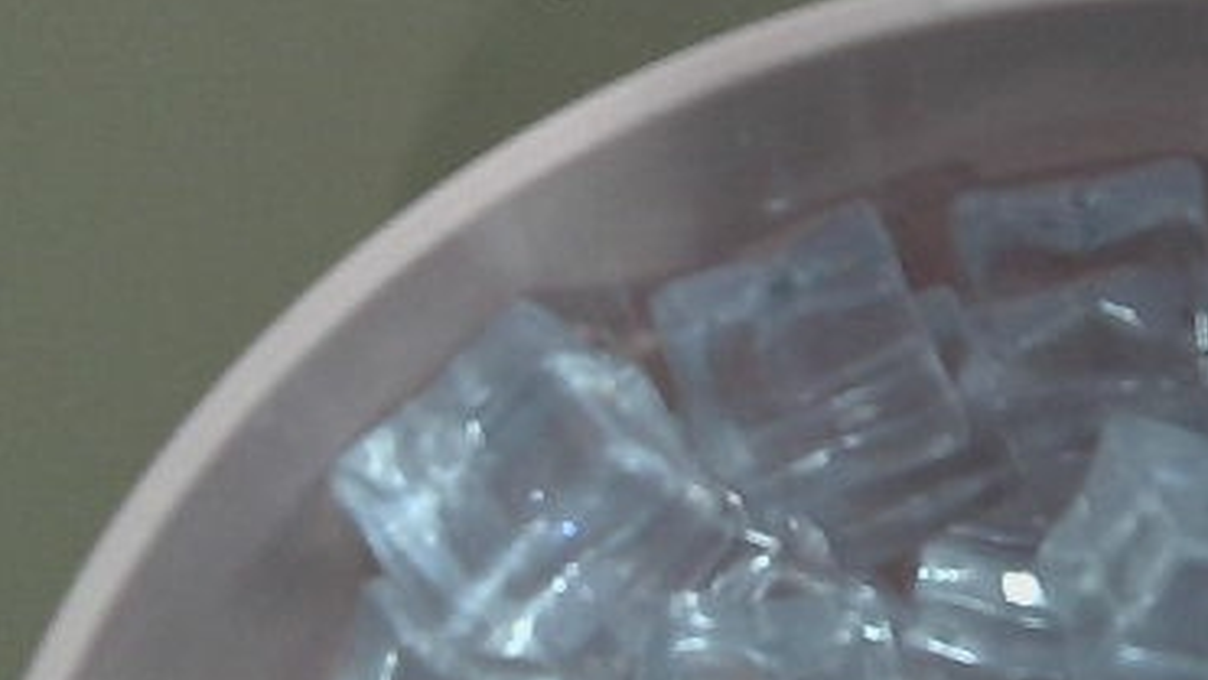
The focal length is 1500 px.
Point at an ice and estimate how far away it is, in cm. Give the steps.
Pixel: (535, 499)
Edge pixels: (425, 604), (659, 397)
Size in pixels = √((659 − 425)² + (604 − 397)²) = 312 px
Actual size ≈ 3.0 cm
Distance = focal length × actual size / size in pixels = 1500 × 3.0 / 312 = 14.4 cm
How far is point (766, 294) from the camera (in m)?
0.150
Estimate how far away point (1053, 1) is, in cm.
13.9
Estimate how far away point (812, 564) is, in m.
0.158
